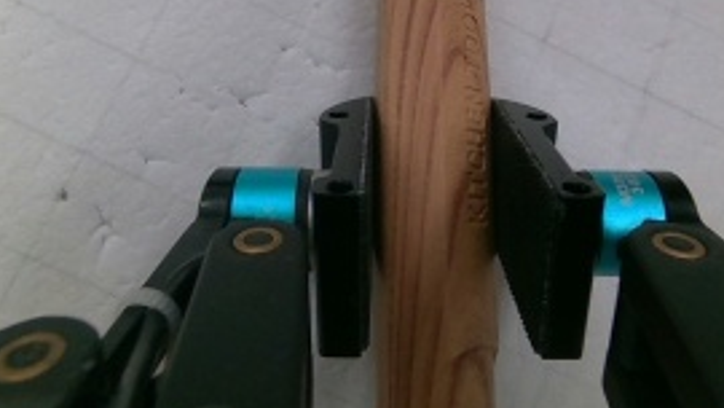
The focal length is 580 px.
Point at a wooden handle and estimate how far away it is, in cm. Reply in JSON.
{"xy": [441, 288], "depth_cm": 7.6}
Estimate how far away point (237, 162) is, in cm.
10.7
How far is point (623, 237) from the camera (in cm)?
6.9
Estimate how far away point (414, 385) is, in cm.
7.5
